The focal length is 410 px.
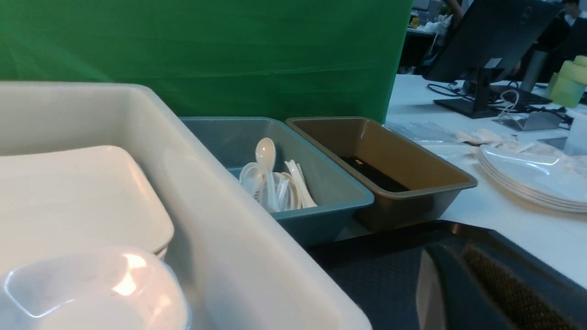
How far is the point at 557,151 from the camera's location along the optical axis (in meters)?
1.113

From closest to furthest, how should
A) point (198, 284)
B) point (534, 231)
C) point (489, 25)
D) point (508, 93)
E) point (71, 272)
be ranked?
point (71, 272) → point (198, 284) → point (534, 231) → point (489, 25) → point (508, 93)

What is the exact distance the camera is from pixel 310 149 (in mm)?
678

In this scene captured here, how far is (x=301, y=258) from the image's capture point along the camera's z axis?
331mm

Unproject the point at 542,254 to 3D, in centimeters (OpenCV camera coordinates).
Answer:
(40.7, 13.8, 68.4)

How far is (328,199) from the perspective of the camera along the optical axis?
0.636 metres

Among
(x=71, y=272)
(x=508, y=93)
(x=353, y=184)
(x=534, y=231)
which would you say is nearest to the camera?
(x=71, y=272)

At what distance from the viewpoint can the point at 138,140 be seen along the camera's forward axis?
59.9 centimetres

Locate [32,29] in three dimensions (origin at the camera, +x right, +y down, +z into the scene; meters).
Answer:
(-0.322, -0.173, 0.509)

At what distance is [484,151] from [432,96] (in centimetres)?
63.3

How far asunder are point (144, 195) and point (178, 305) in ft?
0.826

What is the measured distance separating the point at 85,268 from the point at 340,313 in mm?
208

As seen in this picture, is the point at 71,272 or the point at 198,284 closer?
the point at 71,272

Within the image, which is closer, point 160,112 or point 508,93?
point 160,112

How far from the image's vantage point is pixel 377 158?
861 mm

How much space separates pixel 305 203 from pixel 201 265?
22.6 centimetres

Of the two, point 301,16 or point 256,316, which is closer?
point 256,316

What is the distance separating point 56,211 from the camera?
482 millimetres

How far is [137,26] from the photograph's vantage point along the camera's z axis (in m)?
0.573

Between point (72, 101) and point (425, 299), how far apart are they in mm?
563

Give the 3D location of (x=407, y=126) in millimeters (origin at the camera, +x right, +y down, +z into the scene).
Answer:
(319, -123, 1175)

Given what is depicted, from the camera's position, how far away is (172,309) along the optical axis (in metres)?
0.306

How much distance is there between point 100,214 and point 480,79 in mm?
1351
